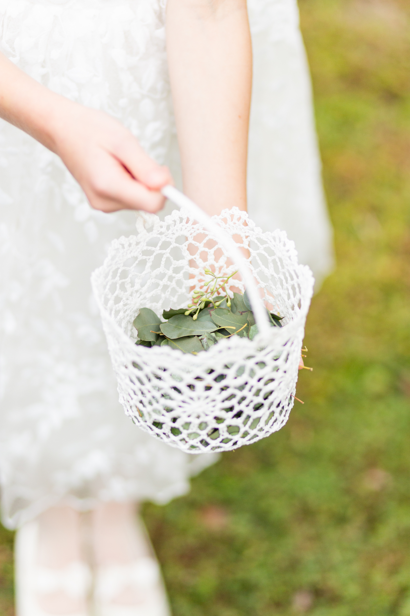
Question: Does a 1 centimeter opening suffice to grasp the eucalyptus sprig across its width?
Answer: no

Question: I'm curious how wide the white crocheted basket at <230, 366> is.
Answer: Somewhere near 14.5 centimeters.

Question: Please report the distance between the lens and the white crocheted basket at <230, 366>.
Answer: Maybe 57.8 centimeters.

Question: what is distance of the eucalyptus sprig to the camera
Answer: About 64.9 centimeters.

